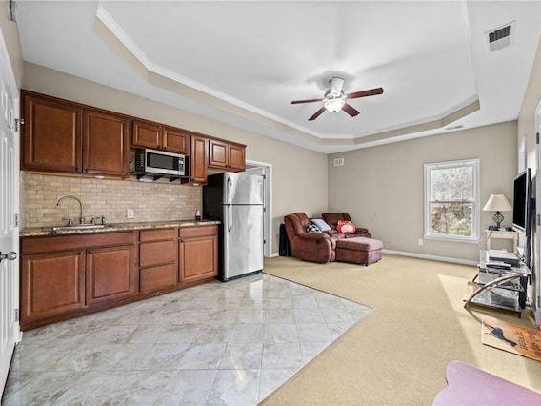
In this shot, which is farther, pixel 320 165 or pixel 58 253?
pixel 320 165

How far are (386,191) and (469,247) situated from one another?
77.8 inches

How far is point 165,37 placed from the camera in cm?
263

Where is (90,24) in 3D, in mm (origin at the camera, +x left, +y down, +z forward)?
(1503, -1494, 2201)

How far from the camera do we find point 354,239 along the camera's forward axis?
16.4 ft

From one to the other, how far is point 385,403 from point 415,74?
3489 millimetres

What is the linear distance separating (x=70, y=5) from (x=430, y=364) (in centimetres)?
382

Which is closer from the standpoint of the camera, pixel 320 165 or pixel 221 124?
pixel 221 124

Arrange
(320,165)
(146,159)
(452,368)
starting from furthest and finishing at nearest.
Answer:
1. (320,165)
2. (146,159)
3. (452,368)

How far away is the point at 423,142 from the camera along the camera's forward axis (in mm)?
5322

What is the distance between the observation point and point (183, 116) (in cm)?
401

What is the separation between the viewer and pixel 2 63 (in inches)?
67.1

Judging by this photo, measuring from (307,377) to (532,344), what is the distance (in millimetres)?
1984

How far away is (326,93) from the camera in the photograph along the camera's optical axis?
11.3ft

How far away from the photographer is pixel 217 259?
3883mm

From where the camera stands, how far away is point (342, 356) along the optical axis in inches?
77.0

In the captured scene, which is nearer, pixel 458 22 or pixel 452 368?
pixel 452 368

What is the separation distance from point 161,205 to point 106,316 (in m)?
1.59

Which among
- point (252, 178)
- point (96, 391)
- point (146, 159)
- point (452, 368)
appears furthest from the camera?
point (252, 178)

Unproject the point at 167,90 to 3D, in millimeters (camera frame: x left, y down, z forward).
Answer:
(1325, -1457, 3346)

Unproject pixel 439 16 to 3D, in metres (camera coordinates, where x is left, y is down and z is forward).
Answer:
(-1.49, -1.64, 2.16)

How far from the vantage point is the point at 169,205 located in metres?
3.89

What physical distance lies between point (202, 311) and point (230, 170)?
236 cm
